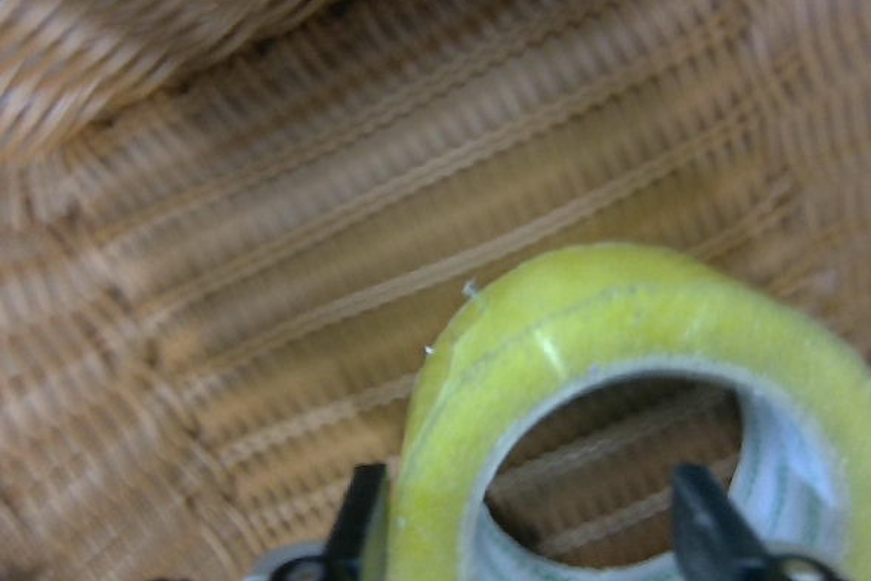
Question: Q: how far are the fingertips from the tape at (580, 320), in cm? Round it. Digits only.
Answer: 4

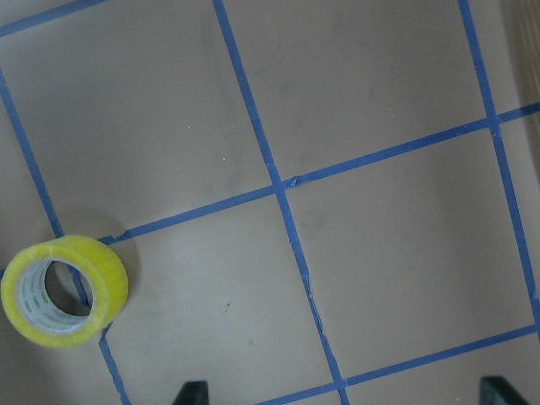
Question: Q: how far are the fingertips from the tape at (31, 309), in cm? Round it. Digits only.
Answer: 43

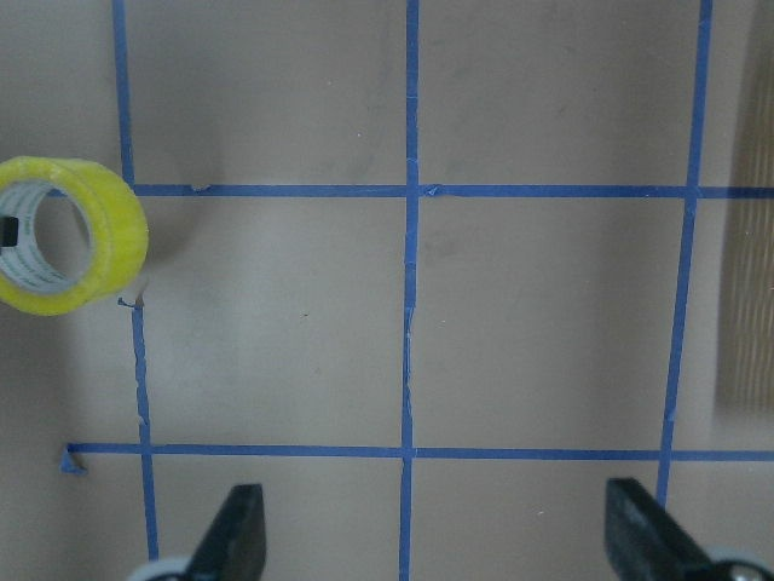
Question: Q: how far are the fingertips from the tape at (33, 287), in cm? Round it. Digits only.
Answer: 37

